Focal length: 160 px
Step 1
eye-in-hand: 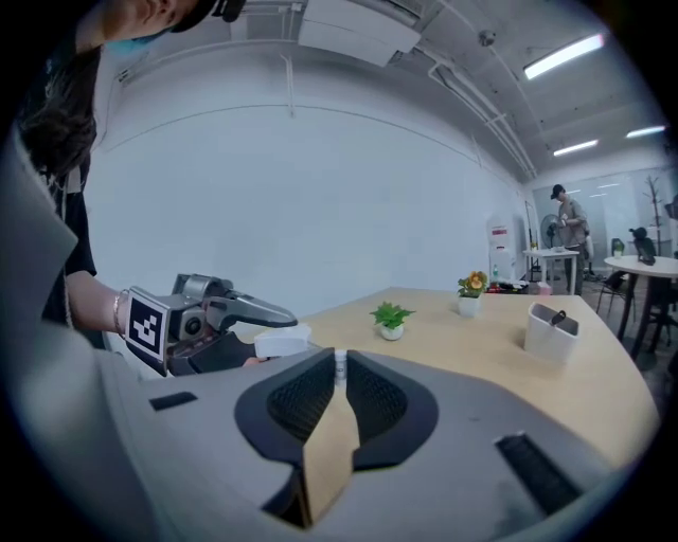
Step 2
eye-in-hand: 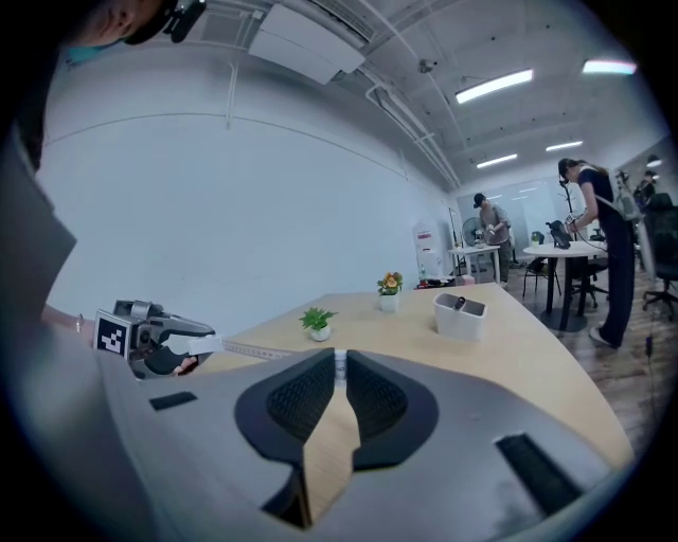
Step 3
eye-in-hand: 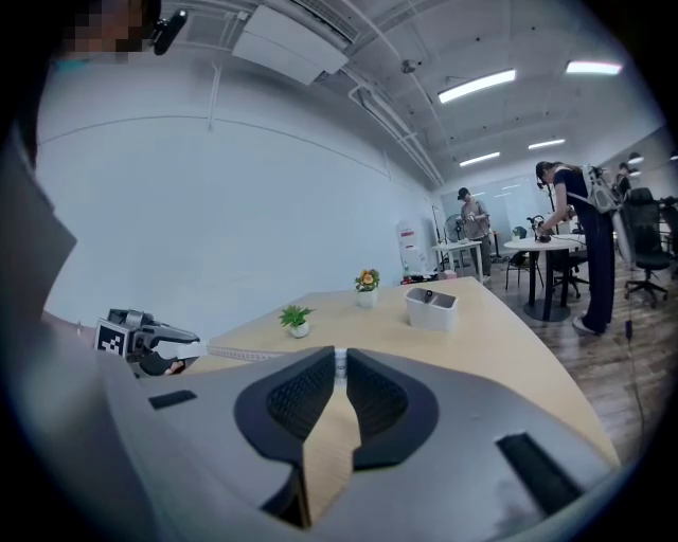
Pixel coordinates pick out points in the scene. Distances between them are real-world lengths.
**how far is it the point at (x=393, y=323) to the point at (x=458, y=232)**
4605mm

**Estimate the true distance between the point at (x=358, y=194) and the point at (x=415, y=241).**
1187mm

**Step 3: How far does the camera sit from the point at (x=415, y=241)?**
2352mm

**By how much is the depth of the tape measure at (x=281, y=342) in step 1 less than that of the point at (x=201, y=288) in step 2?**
560mm

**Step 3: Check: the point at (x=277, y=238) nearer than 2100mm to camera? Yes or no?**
yes

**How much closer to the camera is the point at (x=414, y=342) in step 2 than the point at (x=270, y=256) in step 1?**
517mm

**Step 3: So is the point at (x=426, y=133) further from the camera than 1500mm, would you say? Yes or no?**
yes

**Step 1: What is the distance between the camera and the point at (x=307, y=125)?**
934mm

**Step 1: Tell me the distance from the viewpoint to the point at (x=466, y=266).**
1496mm

